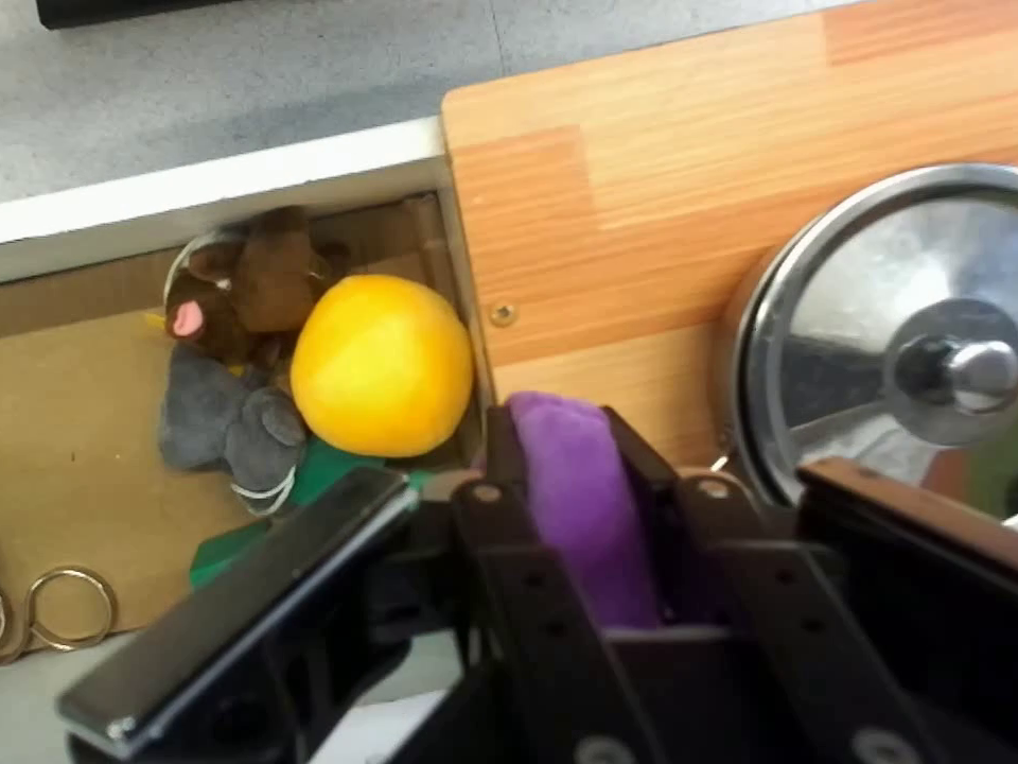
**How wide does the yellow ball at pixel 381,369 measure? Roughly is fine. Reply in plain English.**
From the image, the width of the yellow ball at pixel 381,369 is estimated at 6 cm.

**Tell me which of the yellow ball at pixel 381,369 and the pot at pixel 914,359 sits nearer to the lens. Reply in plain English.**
Between the yellow ball at pixel 381,369 and the pot at pixel 914,359, the one closer to the camera is the pot.

